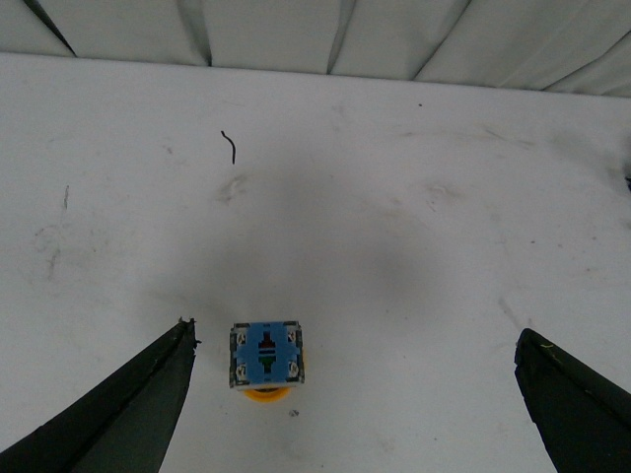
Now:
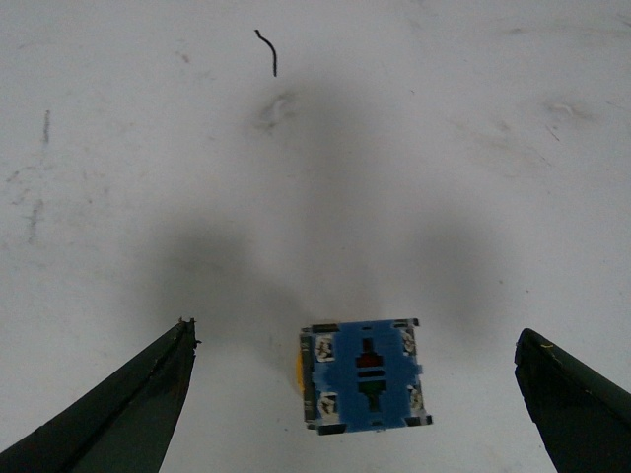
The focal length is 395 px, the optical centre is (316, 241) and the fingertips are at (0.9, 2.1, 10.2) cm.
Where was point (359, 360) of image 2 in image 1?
[261, 344]
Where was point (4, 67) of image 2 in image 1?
[38, 154]
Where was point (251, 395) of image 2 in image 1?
[203, 388]
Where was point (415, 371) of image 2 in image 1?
[294, 351]
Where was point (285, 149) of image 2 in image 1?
[237, 215]
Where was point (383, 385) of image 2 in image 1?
[274, 359]
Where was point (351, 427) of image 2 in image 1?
[252, 381]
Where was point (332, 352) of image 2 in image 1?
[245, 339]
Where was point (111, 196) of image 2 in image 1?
[110, 247]
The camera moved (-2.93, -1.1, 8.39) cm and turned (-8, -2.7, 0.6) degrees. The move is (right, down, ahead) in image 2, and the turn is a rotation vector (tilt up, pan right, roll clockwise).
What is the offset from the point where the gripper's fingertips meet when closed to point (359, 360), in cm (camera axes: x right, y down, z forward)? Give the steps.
In image 1: (261, 344)
Lens distortion: small
With the camera's turn undone = (261, 344) rotated by (8, 2.7, -0.6) degrees = (282, 287)
Disparity in x = 282 - 359 = -77 px
Pixels from centre = 282 - 316 = -34 px
Depth = (focal length × move right - pixels from centre × move ahead) / disparity = (395 × (-2.93) - (-34) × 8.39) / (-77) = (-1157.35 - (-285.26)) / (-77) = -872.09 / (-77) = 11.3 cm
Right of the camera = (x - centre x) × depth / focal length = (359 - 316) × 11.3 / 395 = 1.2 cm
Down from the camera = (y - centre y) × depth / focal length = (360 - 241) × 11.3 / 395 = 3.4 cm
From the fingertips = (right, down, depth) - fingertips = (1.2, 3.4, 11.3) - (0.9, 2.1, 10.2) = (0.3, 1.3, 1.1) cm
Between the fingers? maybe
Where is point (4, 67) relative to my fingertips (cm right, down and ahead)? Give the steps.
In image 1: (38, 154)
Lens distortion: small
With the camera's turn undone = (38, 154) rotated by (8, 2.7, -0.6) degrees = (53, 101)
Disparity in x = 53 - 4 = 49 px
Pixels from centre = 53 - 316 = -263 px
Depth = (focal length × move right - pixels from centre × move ahead) / disparity = (395 × (-2.93) - (-263) × 8.39) / 49 = (-1157.35 - (-2206.57)) / 49 = 1049.22 / 49 = 21.4 cm
Right of the camera ≈ -17.1 cm
Down from the camera ≈ -9.6 cm
From the fingertips = (right, down, depth) - fingertips = (-17.1, -9.6, 21.4) - (0.9, 2.1, 10.2) = (-18.0, -11.7, 11.2) cm
Between the fingers? no
